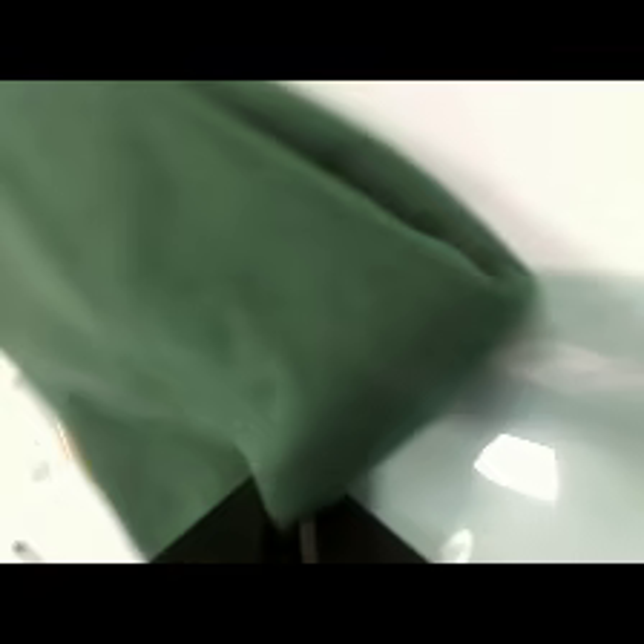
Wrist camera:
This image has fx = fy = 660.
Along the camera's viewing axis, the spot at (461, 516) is 16.8cm out.
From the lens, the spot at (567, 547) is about 14.6cm away.
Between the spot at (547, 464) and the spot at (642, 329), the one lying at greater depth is the spot at (547, 464).
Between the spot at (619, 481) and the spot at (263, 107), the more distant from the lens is the spot at (263, 107).
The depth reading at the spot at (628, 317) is 11.4cm.
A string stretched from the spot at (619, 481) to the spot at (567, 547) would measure 2.5cm.
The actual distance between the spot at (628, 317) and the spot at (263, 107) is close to 9.0cm.
